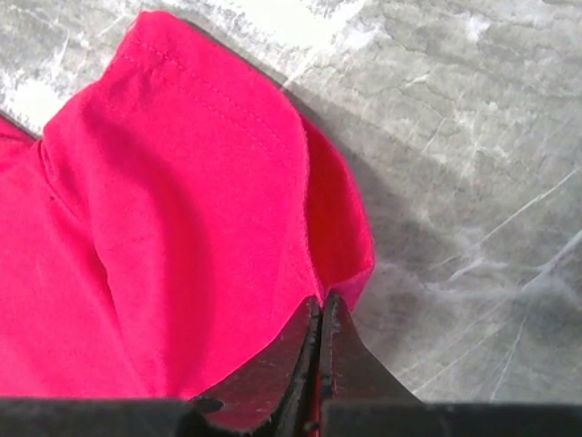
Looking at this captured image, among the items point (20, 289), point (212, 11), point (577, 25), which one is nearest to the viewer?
point (577, 25)

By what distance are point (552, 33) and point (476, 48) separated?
0.03 meters

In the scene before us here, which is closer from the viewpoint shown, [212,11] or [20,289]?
[212,11]

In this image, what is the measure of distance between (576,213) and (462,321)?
0.193 feet

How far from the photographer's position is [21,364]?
0.25m

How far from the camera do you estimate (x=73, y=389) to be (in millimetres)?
248

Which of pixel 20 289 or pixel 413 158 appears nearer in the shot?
pixel 413 158

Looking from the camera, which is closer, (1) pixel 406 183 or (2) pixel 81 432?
(2) pixel 81 432

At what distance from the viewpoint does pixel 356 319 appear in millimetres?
211

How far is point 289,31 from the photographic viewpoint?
7.48 inches

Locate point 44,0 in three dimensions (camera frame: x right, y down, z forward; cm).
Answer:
(-9.3, -8.3, 21.1)

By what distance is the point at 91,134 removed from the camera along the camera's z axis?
198mm

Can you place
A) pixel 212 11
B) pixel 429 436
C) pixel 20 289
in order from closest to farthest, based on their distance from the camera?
pixel 429 436 < pixel 212 11 < pixel 20 289

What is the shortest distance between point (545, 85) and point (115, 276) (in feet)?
0.57

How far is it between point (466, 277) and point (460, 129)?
5.6cm

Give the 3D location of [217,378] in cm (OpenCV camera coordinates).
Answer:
(-3.0, 6.6, 21.7)

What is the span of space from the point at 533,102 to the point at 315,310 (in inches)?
4.28

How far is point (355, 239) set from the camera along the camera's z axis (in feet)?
0.62

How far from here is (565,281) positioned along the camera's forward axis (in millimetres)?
186

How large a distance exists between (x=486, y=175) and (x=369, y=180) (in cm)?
4.3

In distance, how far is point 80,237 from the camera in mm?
222

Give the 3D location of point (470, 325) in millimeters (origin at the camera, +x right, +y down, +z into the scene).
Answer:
(71, 42, 199)

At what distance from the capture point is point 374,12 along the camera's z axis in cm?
18.1
